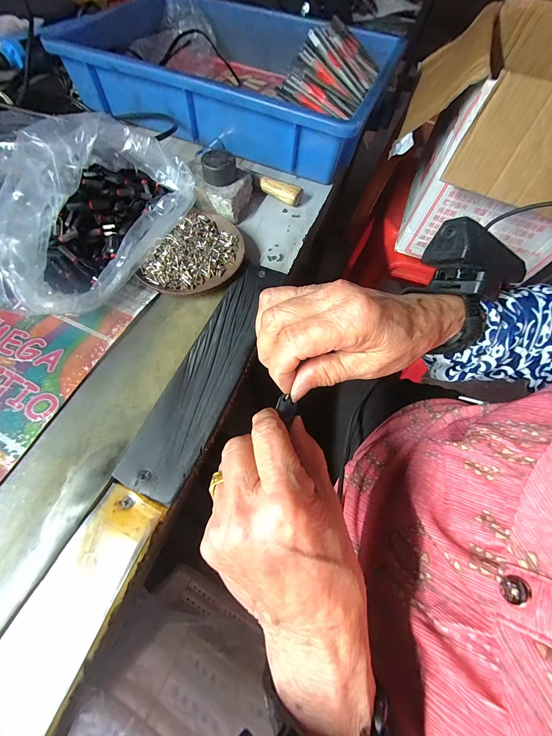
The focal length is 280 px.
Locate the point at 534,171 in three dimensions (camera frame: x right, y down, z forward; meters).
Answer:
(0.290, -0.223, 0.317)

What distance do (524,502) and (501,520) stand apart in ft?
0.056

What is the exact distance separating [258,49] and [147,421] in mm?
667

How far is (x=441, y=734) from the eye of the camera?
0.148 metres

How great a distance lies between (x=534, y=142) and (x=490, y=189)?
0.053 metres

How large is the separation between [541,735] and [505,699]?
1.3 cm

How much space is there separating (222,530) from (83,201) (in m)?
0.332

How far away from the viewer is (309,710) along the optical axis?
0.429 ft

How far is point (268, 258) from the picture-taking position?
0.992ft

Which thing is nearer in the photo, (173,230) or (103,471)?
(103,471)

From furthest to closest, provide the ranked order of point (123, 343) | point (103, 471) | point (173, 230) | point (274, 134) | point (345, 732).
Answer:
point (274, 134) → point (173, 230) → point (123, 343) → point (103, 471) → point (345, 732)

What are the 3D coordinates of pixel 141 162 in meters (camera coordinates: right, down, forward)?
(-0.148, -0.225, 0.280)

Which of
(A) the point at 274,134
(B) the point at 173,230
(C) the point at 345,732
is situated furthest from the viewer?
(A) the point at 274,134

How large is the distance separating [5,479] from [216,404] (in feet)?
0.518

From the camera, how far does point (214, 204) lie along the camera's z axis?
1.003 feet

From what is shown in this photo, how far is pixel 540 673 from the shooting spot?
5.05 inches

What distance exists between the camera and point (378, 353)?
170 mm

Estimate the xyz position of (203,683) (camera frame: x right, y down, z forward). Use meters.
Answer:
(-0.088, 0.367, 0.336)

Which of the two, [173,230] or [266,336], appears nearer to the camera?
[266,336]

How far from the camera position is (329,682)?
128mm

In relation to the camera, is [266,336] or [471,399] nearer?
[266,336]

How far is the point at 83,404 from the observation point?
0.716ft

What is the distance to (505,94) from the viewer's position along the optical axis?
0.973 ft
